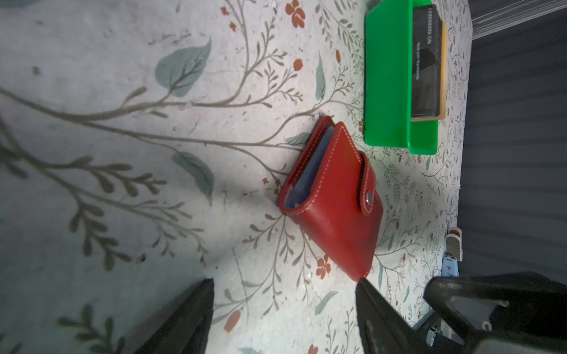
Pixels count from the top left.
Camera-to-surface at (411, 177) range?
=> 11.2 in
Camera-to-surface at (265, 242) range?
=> 4.7 in
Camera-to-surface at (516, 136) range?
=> 20.5 in
